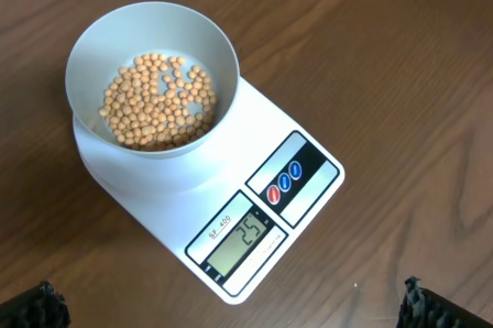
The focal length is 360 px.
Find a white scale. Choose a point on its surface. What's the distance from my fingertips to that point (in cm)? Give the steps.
Where the fingertips would meet: pixel (230, 308), depth ~ 9.5 cm
White scale: pixel (227, 199), depth ~ 29.1 cm
Ahead = object depth - fingertip depth = 29.1 - 9.5 = 19.6 cm
Right of the fingertips ~ -0.4 cm
Down from the fingertips ~ -1.9 cm
Straight-line distance = sqrt(ahead**2 + right**2 + down**2) = sqrt(19.6**2 + (-0.4)**2 + (-1.9)**2) = 19.7 cm
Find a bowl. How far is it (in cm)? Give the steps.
Pixel: (154, 26)
Opposite edges: (85, 31), (220, 123)
Span in the image = sqrt((220 - 85)**2 + (123 - 31)**2) = 163 px
Real span ~ 11.7 cm
Distance from the camera = focal length * real span / span in the image = 360 * 11.7 / 163 = 25.8 cm
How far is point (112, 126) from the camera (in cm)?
27.5
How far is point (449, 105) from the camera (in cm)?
35.5
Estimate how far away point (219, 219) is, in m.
0.287
